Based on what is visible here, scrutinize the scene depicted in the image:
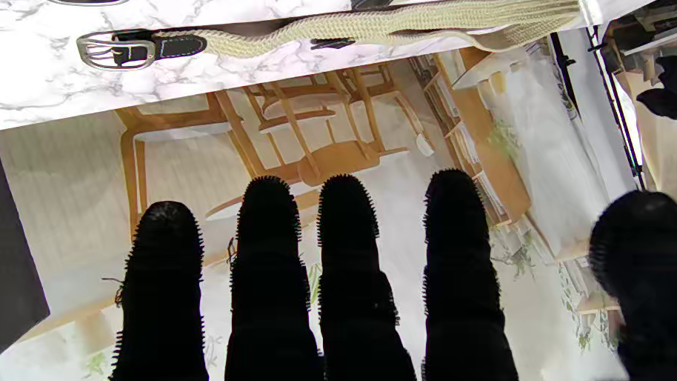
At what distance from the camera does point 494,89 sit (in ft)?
3.491

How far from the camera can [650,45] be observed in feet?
6.398

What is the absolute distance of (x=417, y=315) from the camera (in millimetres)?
678

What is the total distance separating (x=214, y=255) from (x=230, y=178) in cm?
10.5

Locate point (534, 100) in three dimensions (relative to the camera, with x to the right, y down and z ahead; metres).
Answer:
(0.581, -0.266, 1.153)

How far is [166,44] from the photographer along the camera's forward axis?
0.897 ft

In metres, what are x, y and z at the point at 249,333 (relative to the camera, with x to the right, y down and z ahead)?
(-0.020, 0.033, 0.098)

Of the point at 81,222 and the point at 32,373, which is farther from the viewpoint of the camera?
the point at 81,222

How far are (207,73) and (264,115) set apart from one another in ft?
0.788

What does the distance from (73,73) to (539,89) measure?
120.2 cm

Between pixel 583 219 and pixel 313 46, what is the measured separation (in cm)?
111.8

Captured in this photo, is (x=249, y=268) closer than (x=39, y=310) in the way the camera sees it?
Yes

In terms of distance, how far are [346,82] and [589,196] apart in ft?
3.047

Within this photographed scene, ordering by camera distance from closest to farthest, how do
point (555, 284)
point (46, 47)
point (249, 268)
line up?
1. point (249, 268)
2. point (46, 47)
3. point (555, 284)

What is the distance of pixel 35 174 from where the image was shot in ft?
1.458

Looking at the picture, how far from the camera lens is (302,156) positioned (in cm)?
63.4

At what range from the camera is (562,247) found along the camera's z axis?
1044mm

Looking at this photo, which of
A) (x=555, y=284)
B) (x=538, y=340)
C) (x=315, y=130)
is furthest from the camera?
(x=555, y=284)

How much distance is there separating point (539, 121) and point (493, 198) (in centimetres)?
41.2

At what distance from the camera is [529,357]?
83.5 centimetres

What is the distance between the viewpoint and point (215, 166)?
0.551m

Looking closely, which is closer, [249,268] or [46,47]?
[249,268]

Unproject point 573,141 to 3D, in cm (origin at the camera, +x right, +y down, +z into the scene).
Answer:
(72.5, -15.1, 119.9)
